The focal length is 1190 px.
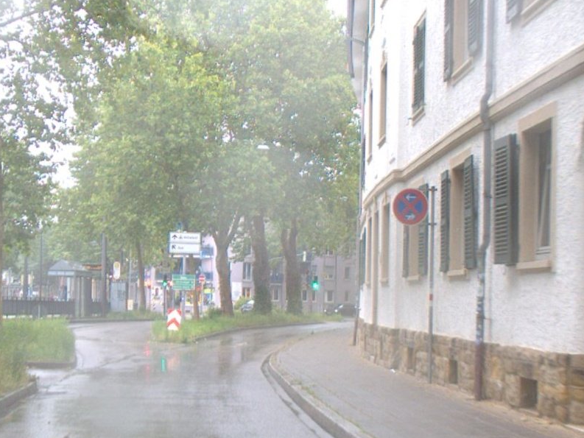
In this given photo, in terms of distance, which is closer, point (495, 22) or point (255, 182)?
point (495, 22)

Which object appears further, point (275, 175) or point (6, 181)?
point (275, 175)

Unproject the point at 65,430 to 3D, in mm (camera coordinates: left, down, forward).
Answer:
(2436, 2167, 12566)

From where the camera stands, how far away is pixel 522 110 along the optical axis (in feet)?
50.0

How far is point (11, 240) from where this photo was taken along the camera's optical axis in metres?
30.9

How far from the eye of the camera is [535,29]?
583 inches

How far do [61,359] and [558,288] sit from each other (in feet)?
49.1

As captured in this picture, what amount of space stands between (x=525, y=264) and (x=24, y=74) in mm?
20298

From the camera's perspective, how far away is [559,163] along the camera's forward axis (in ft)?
44.7

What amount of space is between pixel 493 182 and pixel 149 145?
3958 centimetres

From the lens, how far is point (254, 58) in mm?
61506

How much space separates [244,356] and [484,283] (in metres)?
36.1

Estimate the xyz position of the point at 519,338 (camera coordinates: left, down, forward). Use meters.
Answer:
(-2.81, 1.42, 15.02)

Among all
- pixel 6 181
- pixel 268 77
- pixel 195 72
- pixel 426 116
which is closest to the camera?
pixel 426 116

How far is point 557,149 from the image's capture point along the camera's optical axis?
1367 centimetres

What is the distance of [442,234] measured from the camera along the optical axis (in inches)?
789

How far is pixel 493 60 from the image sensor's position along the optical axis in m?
16.4

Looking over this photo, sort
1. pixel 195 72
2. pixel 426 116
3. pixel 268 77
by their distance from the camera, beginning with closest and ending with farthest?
pixel 426 116 < pixel 195 72 < pixel 268 77

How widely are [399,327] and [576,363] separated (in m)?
11.2

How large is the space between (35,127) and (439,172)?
45.4 feet

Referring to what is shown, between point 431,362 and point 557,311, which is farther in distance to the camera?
point 431,362

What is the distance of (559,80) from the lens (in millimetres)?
13707

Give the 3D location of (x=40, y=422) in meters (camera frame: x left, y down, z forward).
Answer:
(2.83, 2.18, 13.11)
